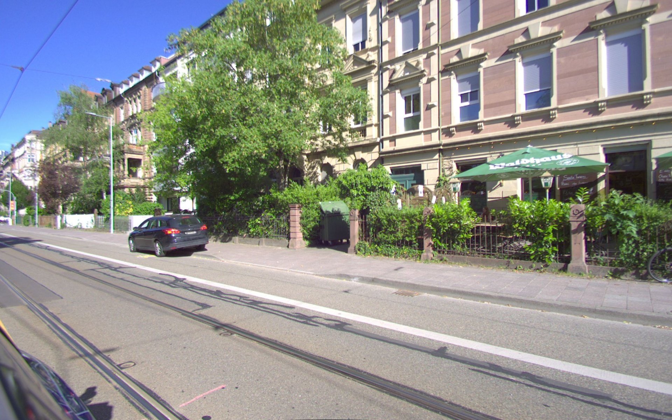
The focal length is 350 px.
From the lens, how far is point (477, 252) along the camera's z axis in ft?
30.6

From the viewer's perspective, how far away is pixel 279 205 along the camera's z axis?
46.7ft

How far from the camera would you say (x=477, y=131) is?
48.2ft

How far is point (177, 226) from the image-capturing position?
1234cm

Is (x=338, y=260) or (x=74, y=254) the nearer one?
(x=338, y=260)

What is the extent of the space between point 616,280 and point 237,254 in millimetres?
11103

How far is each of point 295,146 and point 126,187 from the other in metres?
31.4

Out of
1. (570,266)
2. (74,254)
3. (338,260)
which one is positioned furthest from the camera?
(74,254)

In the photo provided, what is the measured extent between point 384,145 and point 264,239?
7.55 meters

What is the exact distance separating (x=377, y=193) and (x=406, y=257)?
2.17 m

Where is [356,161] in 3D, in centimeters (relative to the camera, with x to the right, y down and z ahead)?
(139, -251, 1894)

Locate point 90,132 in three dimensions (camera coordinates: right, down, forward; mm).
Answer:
(-24203, -7458, 35158)

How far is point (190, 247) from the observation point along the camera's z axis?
40.4 feet

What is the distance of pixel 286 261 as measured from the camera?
447 inches

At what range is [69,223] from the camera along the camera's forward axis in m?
35.4

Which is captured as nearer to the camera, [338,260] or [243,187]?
[338,260]

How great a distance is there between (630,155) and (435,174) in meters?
6.74

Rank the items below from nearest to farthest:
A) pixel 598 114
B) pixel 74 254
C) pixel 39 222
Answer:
pixel 598 114 → pixel 74 254 → pixel 39 222

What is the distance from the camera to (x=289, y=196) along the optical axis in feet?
44.5

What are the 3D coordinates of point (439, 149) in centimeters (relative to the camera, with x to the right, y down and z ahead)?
(480, -256, 1540)

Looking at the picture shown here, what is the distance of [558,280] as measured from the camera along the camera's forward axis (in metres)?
7.26

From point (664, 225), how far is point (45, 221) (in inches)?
2152

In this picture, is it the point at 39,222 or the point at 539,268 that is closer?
the point at 539,268
